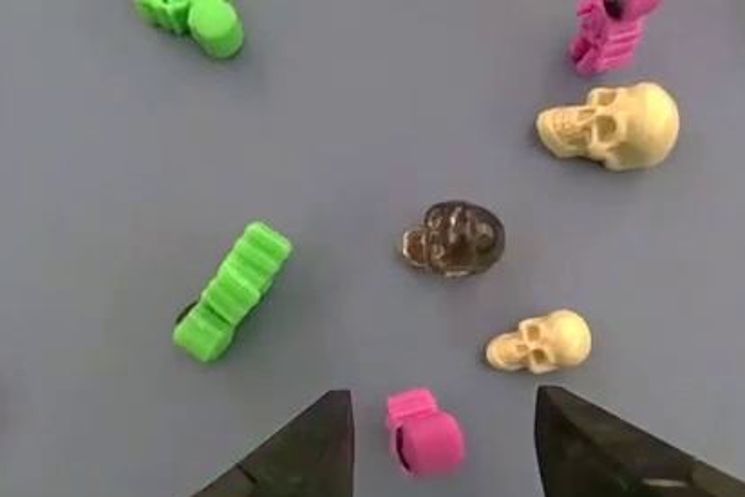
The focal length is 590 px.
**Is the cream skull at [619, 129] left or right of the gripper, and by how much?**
0.047 m to the right

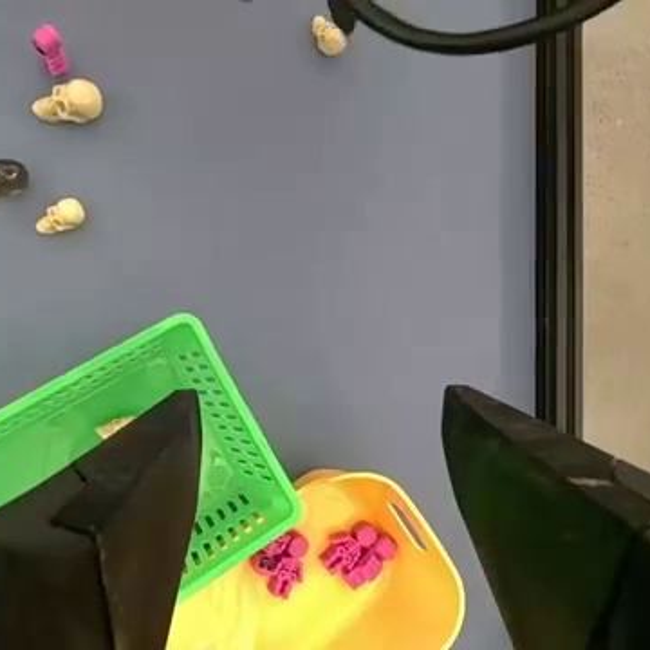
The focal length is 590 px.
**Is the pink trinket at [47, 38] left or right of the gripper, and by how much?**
0.114 m to the left

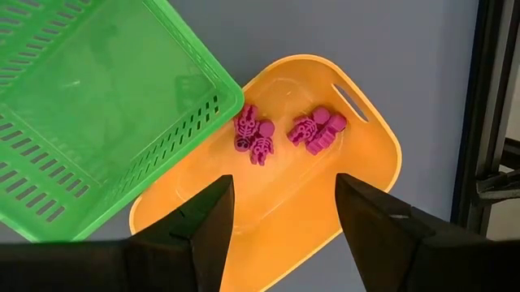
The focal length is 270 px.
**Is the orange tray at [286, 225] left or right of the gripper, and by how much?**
0.011 m to the right

